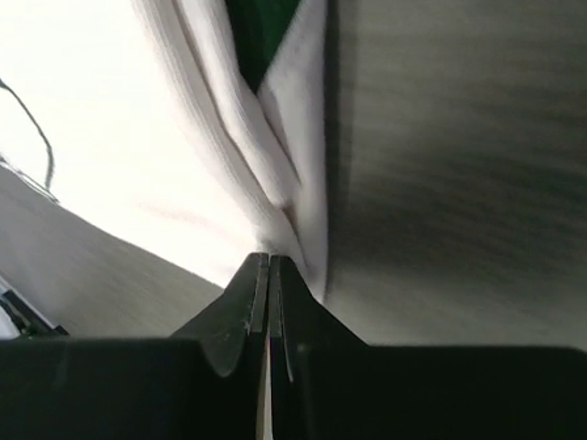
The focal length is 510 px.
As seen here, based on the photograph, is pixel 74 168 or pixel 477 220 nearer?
pixel 477 220

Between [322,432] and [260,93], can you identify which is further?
[260,93]

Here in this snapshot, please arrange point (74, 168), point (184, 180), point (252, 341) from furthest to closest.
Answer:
point (74, 168), point (184, 180), point (252, 341)

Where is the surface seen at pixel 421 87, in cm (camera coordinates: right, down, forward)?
(2.3, -2.4, 9.4)

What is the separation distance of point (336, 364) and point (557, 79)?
6.5 cm

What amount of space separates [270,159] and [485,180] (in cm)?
4.4

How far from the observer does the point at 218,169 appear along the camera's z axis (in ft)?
0.375

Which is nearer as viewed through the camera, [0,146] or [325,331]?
[325,331]

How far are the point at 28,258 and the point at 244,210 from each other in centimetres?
37.5

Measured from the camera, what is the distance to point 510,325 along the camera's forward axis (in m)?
0.109

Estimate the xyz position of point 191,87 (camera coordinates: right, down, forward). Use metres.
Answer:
(-0.020, -0.027, 0.101)

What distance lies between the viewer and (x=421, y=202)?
109mm

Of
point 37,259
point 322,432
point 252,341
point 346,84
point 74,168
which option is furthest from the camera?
point 37,259

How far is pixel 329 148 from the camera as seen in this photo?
0.119 m

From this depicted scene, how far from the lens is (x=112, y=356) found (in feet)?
0.112

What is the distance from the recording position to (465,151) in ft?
0.312

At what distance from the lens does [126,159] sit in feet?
0.452

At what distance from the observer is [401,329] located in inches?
5.30

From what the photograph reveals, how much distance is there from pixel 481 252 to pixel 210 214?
0.220ft

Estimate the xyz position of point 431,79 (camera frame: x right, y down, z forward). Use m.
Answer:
(0.025, -0.025, 0.092)

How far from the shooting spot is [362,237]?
127mm

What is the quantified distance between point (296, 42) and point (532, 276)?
63 millimetres

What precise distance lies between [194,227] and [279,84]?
60 millimetres
